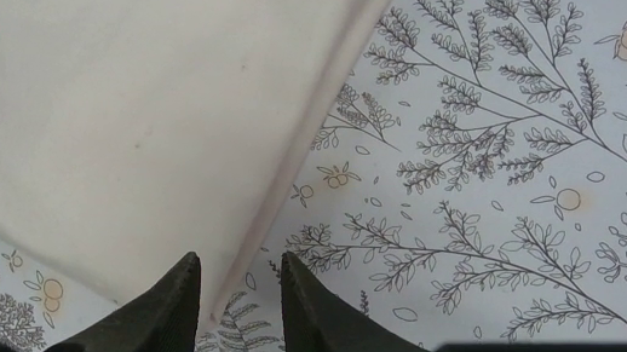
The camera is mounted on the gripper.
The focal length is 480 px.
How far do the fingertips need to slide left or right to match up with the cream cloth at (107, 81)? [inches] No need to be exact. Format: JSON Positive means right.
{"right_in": -2}
